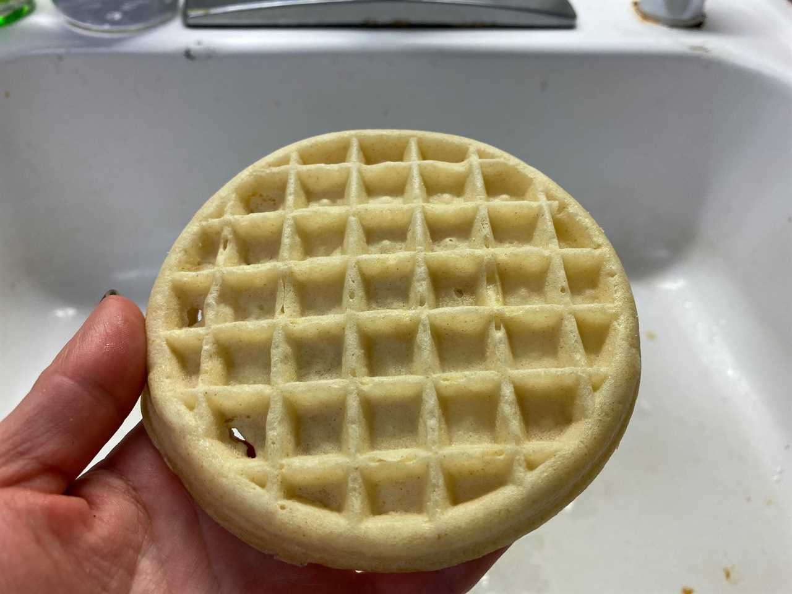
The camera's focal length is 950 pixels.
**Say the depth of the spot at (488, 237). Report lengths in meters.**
That's 0.207 m.

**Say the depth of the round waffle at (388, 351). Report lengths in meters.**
That's 0.196 m.

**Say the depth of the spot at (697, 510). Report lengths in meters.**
That's 0.254 m.

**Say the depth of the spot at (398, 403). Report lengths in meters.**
That's 0.190 m.

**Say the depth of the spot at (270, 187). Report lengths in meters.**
That's 0.224 m.

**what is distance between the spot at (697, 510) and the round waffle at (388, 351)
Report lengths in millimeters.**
Approximately 110 mm.

